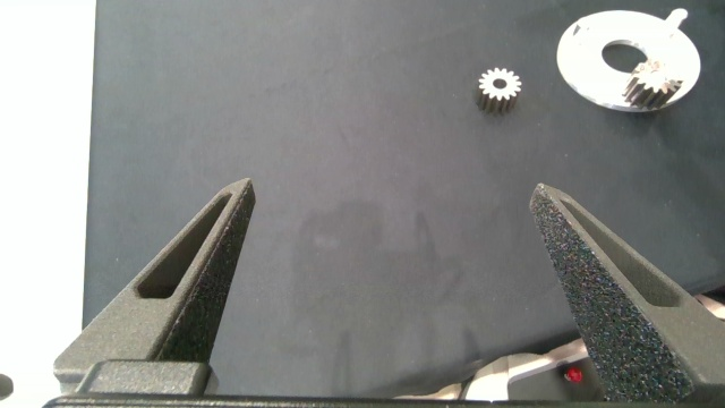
The physical width of the gear located at column 500, row 88 comes out to 1.6 in.
